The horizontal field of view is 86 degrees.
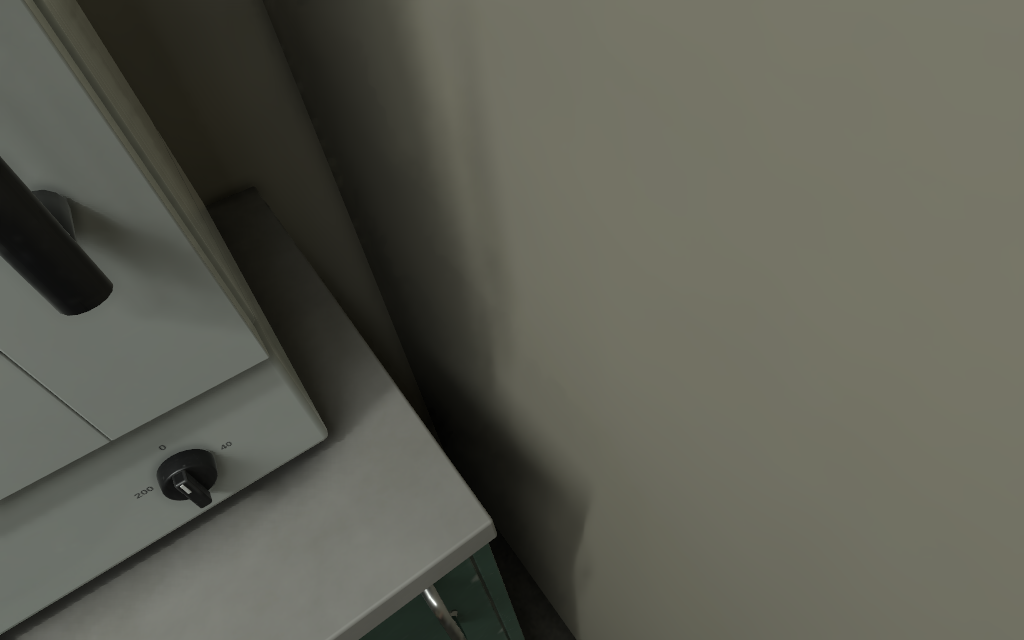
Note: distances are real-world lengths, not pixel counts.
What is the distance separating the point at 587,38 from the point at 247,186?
0.688m

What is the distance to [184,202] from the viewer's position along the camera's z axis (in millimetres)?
369

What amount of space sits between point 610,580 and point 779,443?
47.5 centimetres

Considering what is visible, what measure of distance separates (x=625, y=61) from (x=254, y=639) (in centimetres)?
41.6

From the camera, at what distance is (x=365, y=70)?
1.588 feet

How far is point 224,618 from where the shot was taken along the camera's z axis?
0.382 meters

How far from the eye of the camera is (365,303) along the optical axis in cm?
102.4

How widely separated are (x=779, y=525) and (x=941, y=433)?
13.2 cm

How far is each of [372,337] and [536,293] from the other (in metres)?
0.732

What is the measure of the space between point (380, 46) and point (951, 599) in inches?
18.74

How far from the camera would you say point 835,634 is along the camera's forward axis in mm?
302

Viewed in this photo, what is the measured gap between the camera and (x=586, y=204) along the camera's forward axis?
296mm

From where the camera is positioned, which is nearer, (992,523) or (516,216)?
(992,523)

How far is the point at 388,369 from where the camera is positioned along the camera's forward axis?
1159 mm

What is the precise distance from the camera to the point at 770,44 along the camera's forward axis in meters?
0.167

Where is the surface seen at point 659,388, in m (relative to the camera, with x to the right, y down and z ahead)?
(0.089, 0.041, 0.329)

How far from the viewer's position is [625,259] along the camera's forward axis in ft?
0.955

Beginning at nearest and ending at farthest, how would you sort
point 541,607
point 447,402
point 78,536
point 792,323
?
point 792,323, point 78,536, point 447,402, point 541,607

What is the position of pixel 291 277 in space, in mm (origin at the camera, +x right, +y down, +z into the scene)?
(-254, -49, 630)

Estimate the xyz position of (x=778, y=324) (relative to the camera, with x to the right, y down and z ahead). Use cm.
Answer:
(10.8, 0.2, 22.2)

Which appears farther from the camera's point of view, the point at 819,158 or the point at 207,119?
the point at 207,119

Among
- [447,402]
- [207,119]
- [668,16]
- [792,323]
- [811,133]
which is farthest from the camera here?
[447,402]

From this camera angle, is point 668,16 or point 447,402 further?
point 447,402
